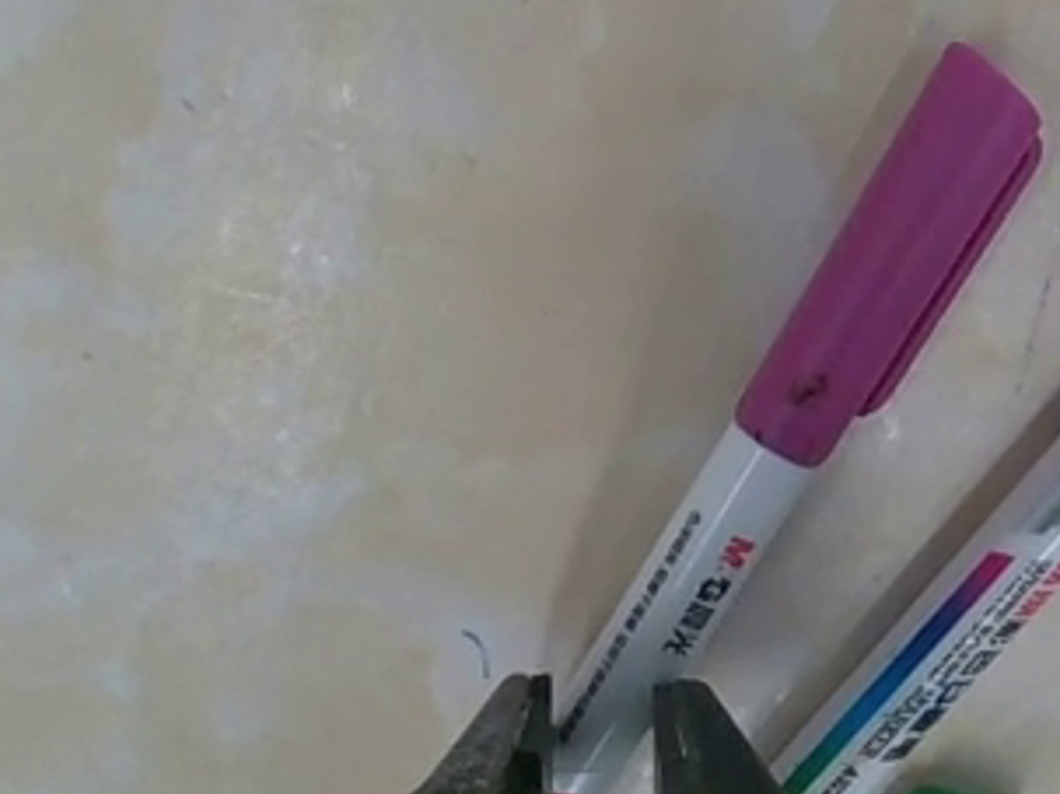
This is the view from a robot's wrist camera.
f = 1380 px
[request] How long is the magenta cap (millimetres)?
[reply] 42 mm
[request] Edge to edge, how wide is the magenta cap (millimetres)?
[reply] 13 mm
